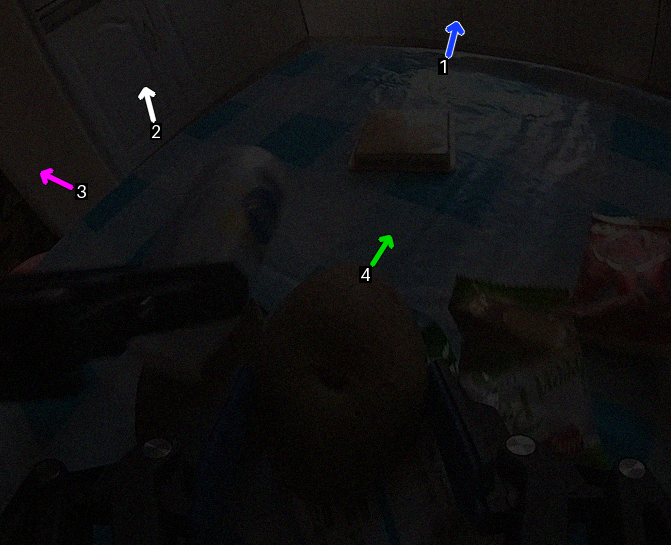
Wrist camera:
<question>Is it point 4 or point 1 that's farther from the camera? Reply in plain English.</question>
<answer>Of point 4 and point 1, the one sitting further away is point 1.</answer>
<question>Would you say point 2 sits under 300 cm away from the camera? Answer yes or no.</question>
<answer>yes</answer>
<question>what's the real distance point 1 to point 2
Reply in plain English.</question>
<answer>The vector from point 1 to point 2 has a length of 127.3 cm.</answer>
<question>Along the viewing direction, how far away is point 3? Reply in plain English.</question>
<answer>In this image, the depth of point 3 is roughly 82.1 cm.</answer>
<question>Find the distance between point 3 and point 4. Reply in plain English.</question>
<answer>Straight-line distance, point 3 to point 4: 106.6 cm.</answer>
